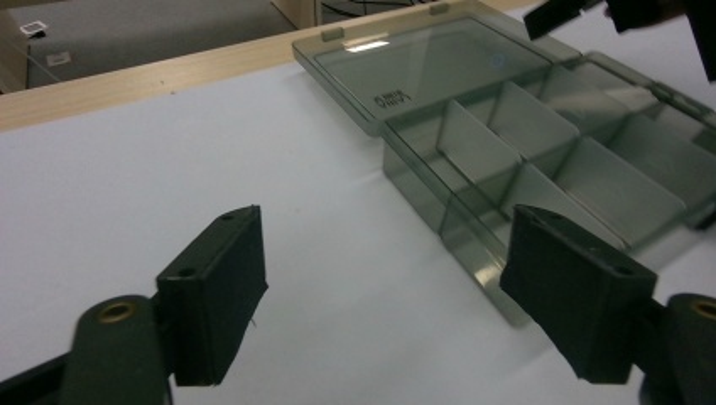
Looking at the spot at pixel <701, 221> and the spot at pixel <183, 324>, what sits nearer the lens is the spot at pixel <183, 324>.
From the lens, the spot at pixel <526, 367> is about 0.171 m away.
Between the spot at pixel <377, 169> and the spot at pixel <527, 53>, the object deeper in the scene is the spot at pixel <527, 53>.
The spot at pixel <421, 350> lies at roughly 0.174 m from the camera.
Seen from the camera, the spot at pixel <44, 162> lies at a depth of 0.244 m.
